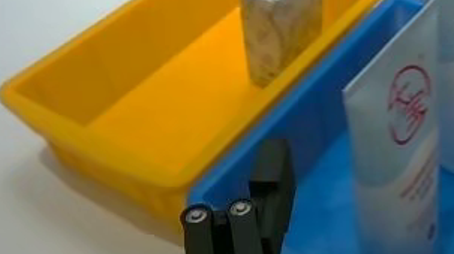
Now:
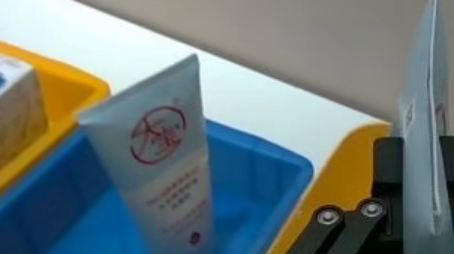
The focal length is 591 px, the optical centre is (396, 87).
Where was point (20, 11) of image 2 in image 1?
out of view
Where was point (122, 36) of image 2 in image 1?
out of view
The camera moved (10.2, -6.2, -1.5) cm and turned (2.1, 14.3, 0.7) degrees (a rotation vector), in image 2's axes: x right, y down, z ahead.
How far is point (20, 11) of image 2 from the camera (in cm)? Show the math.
Match in image 1: out of view, so can't triangulate
Depth by eye ≈ 63.3 cm
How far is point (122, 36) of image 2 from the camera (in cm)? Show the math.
Match in image 1: out of view, so can't triangulate
Depth by eye ≈ 62.2 cm
